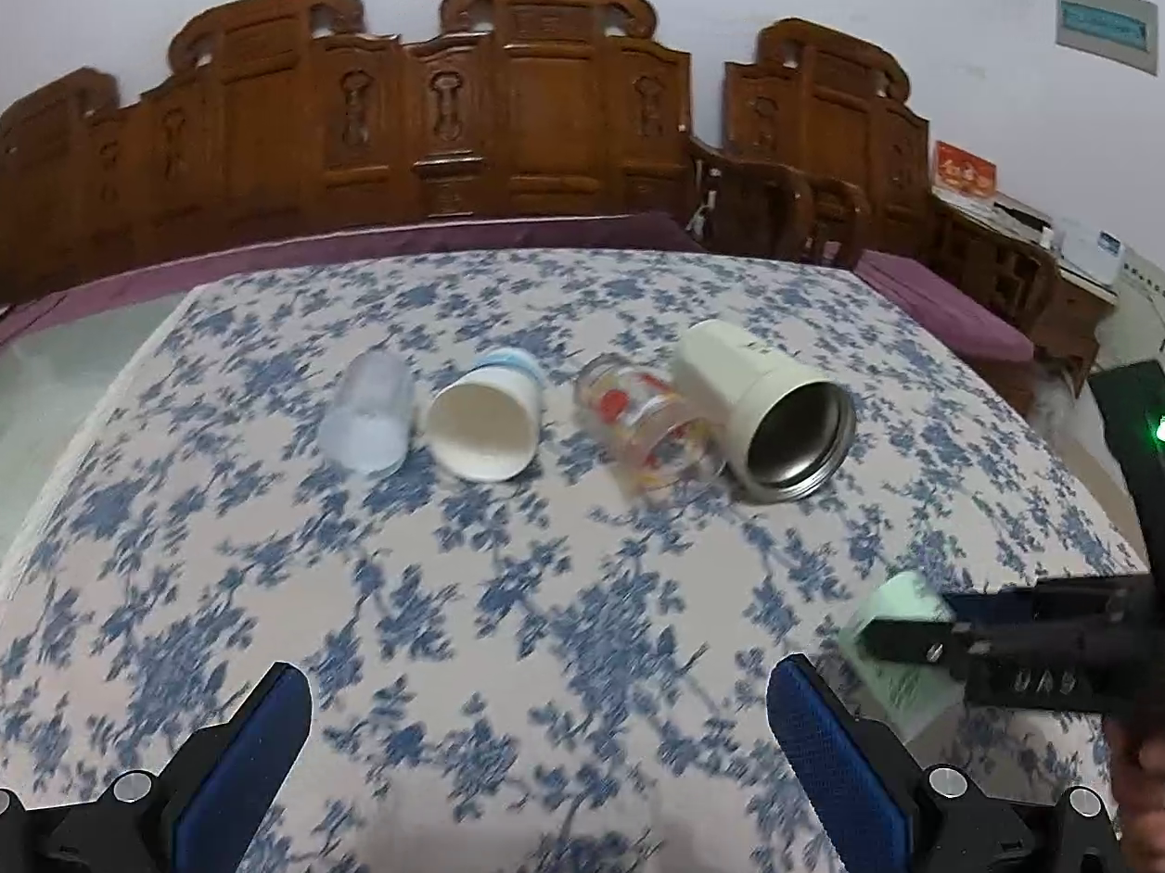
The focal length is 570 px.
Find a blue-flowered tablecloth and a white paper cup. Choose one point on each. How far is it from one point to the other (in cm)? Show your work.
Blue-flowered tablecloth: at (451, 613), depth ≈ 29.0 cm
White paper cup: at (484, 426), depth ≈ 34.8 cm
Difference across the image ≈ 10.5 cm
Depth difference = 34.8 - 29.0 = 5.8 cm
Distance = √(difference across the image² + depth difference²) = √(10.5² + 5.8²) = 12.0 cm
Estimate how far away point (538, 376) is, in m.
0.387
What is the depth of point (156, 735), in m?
0.219
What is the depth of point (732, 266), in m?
0.720
